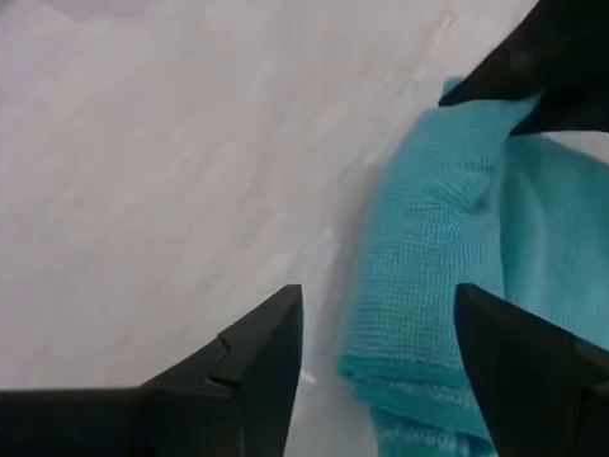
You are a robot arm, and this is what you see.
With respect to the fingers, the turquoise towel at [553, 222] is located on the right.
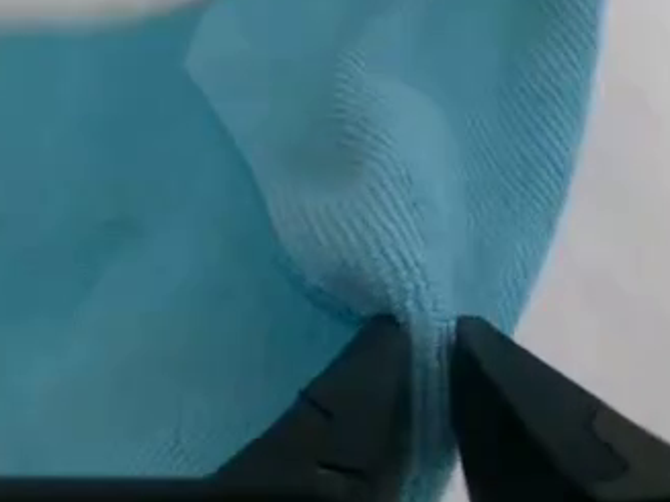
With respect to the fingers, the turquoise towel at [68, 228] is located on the left.
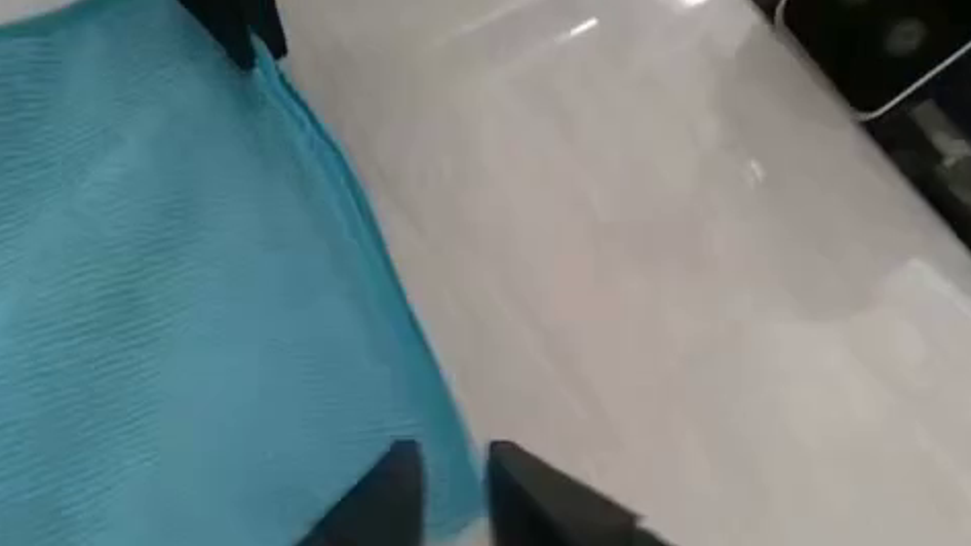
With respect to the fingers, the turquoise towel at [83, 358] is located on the left.
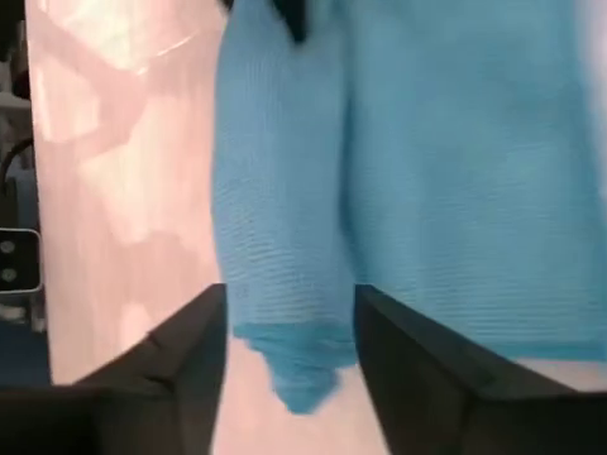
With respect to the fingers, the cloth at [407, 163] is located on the right.
